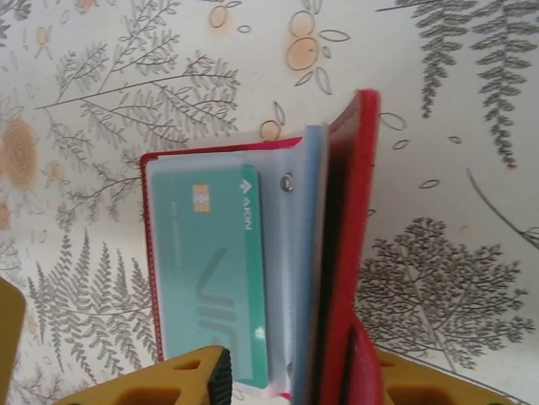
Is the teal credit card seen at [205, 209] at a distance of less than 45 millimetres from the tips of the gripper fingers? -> No
